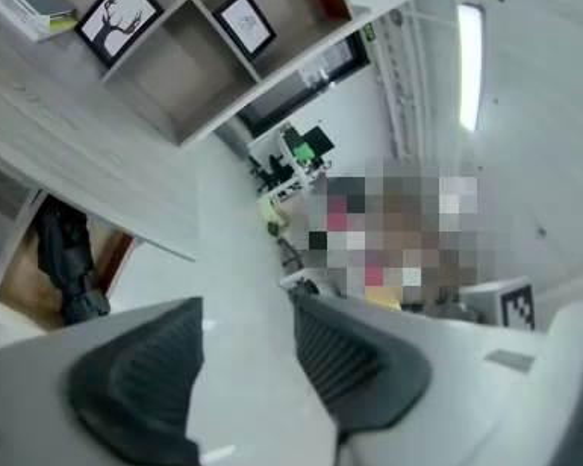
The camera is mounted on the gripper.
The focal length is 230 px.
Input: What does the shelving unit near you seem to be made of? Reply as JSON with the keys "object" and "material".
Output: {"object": "shelving unit", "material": "wood or wood-effect board"}
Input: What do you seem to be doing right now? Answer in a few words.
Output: Moving through a room with an open, empty gripper
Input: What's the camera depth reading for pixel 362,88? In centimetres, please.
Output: 366cm
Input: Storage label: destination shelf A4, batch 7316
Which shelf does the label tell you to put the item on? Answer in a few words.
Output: Shelf A4
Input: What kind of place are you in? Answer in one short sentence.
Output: You are indoors in a room that looks like an office or lab.
